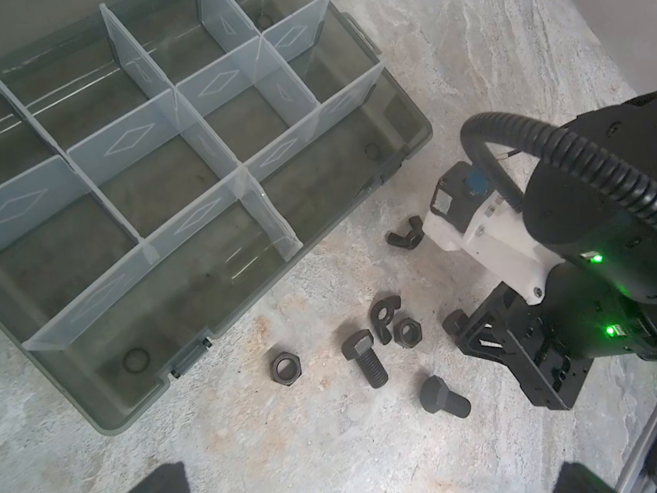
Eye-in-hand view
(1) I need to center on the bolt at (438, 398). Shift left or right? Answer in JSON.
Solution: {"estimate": "right"}
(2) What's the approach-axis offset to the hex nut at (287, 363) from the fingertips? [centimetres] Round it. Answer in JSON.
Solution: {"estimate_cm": 17}
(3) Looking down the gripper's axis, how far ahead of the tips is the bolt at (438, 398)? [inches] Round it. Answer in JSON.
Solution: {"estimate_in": 6}
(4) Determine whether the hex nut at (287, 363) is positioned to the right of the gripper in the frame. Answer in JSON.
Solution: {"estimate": false}
